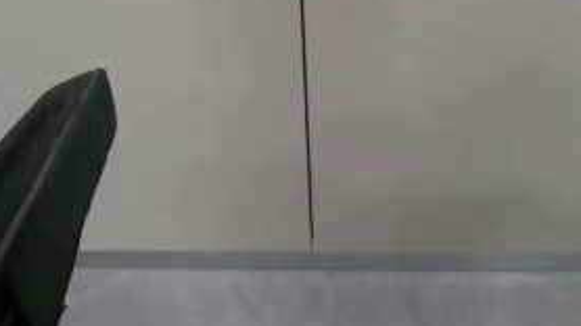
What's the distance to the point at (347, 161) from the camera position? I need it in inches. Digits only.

26.1

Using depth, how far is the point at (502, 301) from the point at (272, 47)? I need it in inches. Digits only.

19.6

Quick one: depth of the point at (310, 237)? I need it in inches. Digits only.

29.8

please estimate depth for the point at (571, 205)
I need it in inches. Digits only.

27.6

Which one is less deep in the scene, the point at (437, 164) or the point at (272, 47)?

point at (272, 47)

